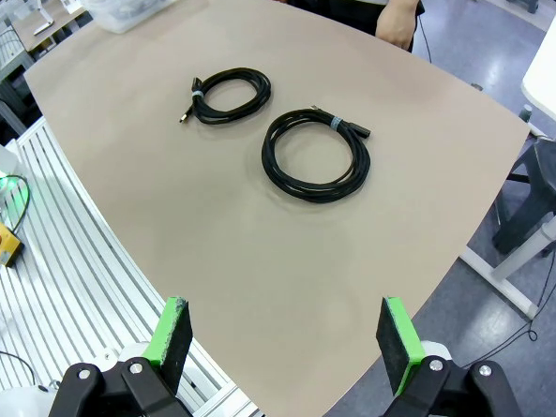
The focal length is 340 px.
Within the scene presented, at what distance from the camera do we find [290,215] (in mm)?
428

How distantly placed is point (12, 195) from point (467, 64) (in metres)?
2.462

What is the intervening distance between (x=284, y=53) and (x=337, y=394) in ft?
1.875

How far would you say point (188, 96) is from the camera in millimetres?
574

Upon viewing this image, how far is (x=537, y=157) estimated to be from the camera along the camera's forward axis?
94.9 centimetres

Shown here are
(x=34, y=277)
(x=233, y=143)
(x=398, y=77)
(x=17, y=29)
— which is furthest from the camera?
(x=17, y=29)

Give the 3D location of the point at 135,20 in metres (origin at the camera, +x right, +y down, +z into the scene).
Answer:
(-0.382, -0.515, 0.761)

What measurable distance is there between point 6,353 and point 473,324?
147.6 centimetres

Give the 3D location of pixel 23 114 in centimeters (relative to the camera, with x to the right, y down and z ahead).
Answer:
(-182.5, -69.7, 188.3)

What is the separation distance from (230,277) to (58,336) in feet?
1.397

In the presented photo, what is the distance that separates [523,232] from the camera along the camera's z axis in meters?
1.084

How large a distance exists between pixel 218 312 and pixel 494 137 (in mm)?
483

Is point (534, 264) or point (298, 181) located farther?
point (534, 264)

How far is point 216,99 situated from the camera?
21.96 inches

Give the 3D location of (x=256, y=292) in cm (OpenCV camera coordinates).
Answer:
(-2.5, 9.8, 38.3)

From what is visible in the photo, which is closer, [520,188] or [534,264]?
[534,264]

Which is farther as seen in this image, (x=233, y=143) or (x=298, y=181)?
(x=233, y=143)

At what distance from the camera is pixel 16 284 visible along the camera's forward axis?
23.56 inches

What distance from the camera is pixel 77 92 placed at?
2.167 ft

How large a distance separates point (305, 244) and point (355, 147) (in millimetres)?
155

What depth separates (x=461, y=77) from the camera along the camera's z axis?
1.793m

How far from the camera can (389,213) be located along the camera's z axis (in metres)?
0.413

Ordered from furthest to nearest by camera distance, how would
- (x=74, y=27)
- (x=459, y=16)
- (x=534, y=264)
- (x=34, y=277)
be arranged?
(x=459, y=16), (x=74, y=27), (x=534, y=264), (x=34, y=277)
